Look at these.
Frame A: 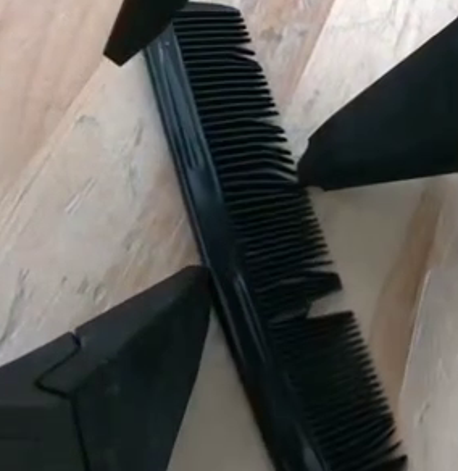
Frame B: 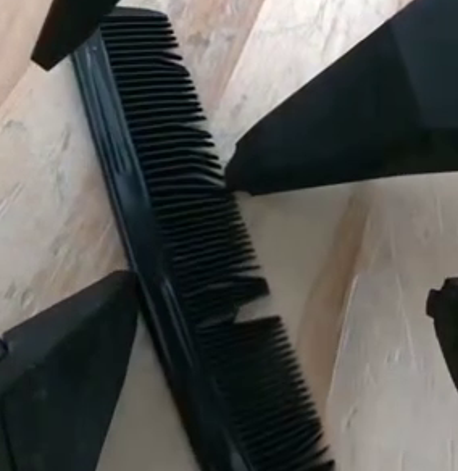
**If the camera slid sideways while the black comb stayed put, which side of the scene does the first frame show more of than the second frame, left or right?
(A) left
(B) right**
A

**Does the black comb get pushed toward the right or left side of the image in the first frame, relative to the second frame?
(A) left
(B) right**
B

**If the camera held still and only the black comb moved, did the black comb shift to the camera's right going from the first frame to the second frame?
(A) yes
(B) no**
B

